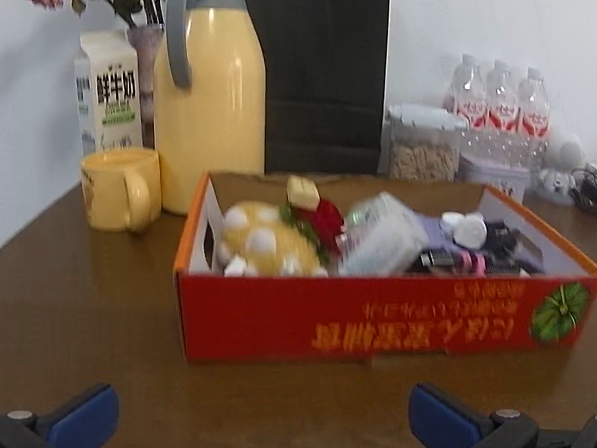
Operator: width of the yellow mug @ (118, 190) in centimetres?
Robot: 9.2 centimetres
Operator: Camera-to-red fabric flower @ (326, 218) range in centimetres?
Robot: 34.3 centimetres
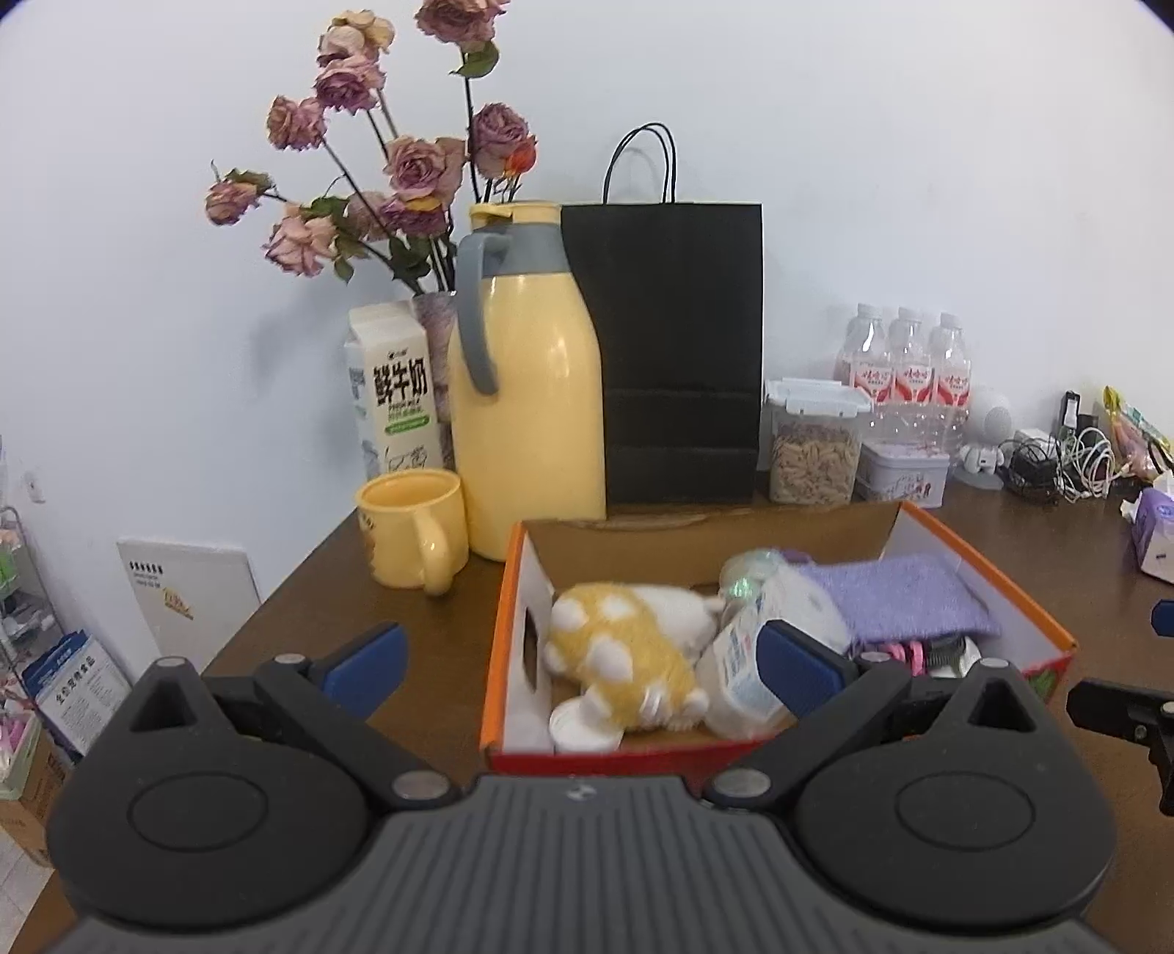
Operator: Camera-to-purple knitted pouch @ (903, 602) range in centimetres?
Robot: 29.8 centimetres
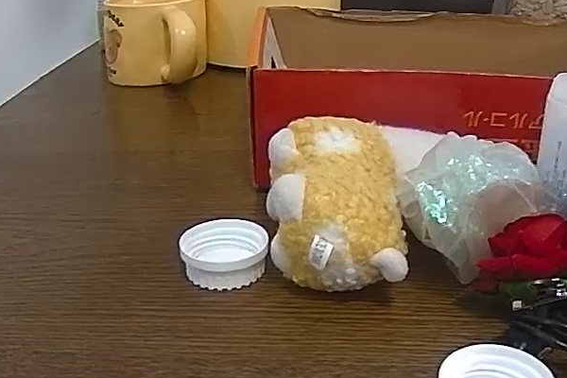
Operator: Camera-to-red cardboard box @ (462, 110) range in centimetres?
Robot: 37.7 centimetres
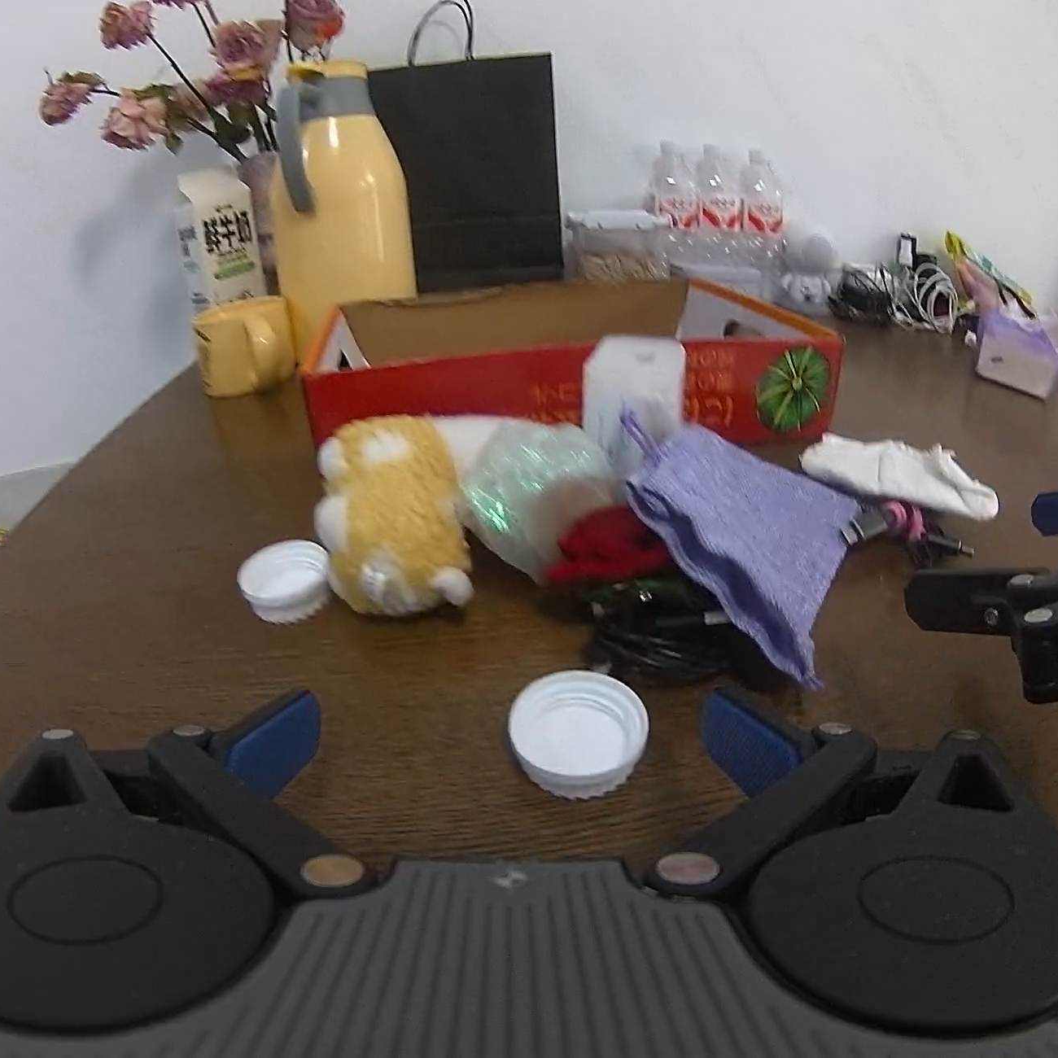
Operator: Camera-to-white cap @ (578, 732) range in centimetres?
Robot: 17.2 centimetres
